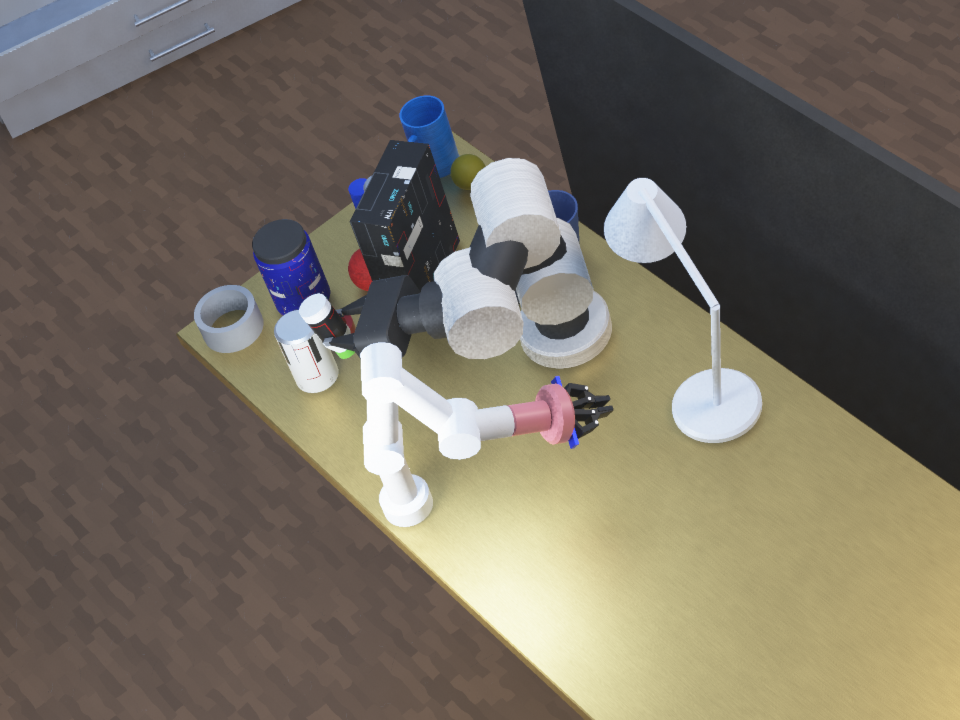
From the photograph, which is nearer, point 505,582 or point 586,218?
point 505,582

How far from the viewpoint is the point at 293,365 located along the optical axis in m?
2.944

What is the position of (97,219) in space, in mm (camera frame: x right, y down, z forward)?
(-829, -305, 4374)

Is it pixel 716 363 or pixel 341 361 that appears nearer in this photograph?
pixel 716 363

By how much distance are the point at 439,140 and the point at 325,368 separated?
0.444m

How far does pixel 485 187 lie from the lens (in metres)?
2.742

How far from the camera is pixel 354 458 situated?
2898mm

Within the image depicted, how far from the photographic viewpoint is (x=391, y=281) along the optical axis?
281.5 cm

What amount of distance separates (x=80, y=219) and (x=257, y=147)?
0.415 meters

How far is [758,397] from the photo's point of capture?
2.793 meters

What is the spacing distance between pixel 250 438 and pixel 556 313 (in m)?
1.205

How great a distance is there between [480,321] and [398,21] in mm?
2032

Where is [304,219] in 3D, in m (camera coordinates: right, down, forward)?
(-0.369, -0.295, 4.238)

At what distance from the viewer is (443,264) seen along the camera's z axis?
8.998ft

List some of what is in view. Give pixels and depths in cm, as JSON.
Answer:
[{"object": "jar", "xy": [288, 264], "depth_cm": 299.7}, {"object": "ball", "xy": [466, 170], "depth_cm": 314.9}]

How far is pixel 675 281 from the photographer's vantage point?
3.483m

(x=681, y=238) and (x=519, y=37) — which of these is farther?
(x=519, y=37)

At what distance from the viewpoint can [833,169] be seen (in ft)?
9.206
